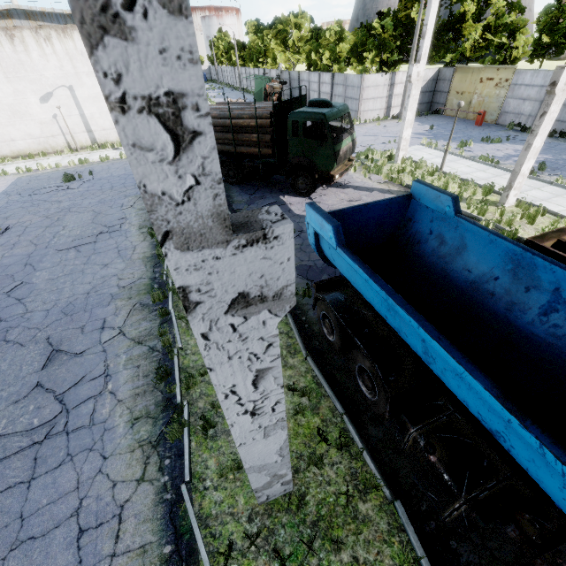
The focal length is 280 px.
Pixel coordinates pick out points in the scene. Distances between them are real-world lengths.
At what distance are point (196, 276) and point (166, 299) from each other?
7651mm

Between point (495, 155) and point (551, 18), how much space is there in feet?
91.1

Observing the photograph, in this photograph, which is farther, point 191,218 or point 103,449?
point 103,449

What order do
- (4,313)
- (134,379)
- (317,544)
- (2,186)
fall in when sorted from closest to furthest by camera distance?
(317,544) < (134,379) < (4,313) < (2,186)

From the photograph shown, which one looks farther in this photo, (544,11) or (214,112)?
(544,11)

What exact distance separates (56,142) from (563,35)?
50.2 m

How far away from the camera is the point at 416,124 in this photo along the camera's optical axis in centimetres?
2559

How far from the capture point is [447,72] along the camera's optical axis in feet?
87.6

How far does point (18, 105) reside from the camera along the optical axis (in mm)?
21656

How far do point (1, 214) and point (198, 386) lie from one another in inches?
631

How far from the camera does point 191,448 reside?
5.32 metres

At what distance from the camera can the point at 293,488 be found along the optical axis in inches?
187

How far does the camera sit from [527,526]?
3252mm

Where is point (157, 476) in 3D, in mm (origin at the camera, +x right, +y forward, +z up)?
(-2209, 4996, -3411)

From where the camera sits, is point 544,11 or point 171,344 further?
point 544,11

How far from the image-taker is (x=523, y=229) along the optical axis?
35.2ft

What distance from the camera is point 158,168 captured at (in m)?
1.28

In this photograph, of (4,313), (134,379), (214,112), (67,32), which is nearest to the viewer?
(134,379)

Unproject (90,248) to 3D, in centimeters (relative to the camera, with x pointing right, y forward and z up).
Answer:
(-767, 1129, 136)

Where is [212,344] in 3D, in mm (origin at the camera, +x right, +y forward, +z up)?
(-510, 2055, -446)

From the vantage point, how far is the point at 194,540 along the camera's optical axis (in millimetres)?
4301

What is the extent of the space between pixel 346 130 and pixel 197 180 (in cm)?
1492

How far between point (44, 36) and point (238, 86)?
49.9 meters
